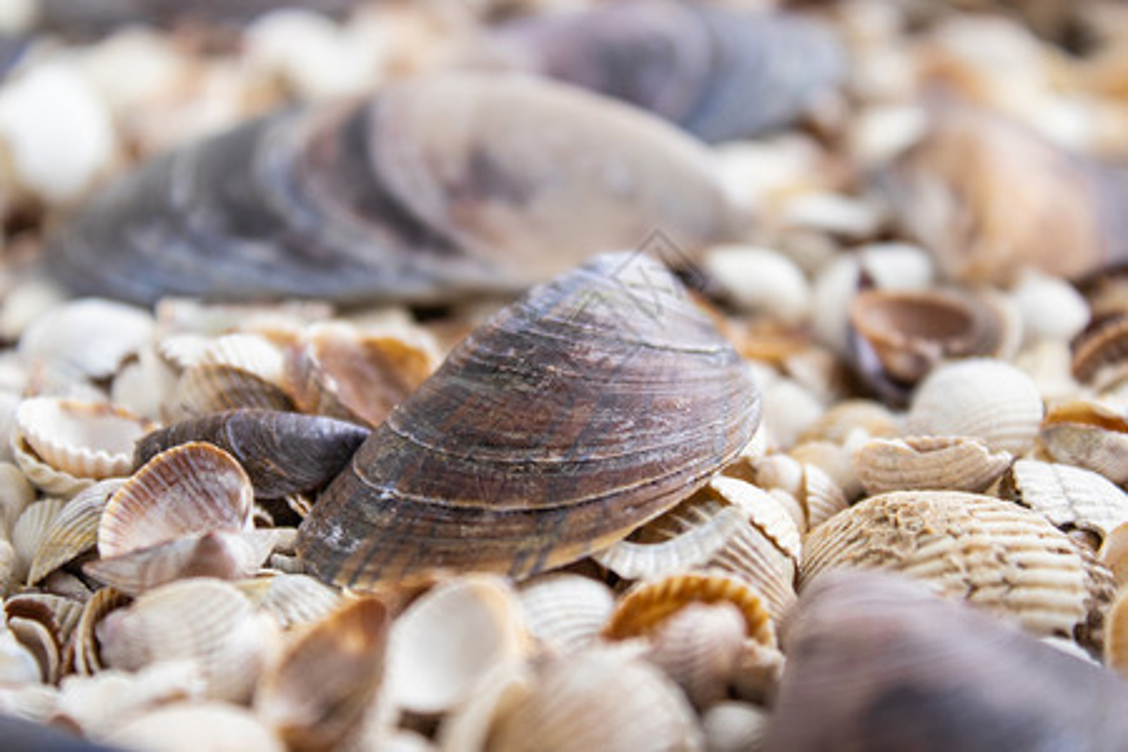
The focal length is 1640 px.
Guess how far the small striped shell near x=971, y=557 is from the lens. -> around 12.9 cm
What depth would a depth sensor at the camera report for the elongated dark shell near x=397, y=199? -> around 19.7 cm
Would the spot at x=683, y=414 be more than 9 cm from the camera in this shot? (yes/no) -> yes
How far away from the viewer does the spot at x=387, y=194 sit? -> around 19.7 cm
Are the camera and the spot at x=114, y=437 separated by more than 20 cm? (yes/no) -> no
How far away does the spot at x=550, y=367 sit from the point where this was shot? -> around 13.6 cm
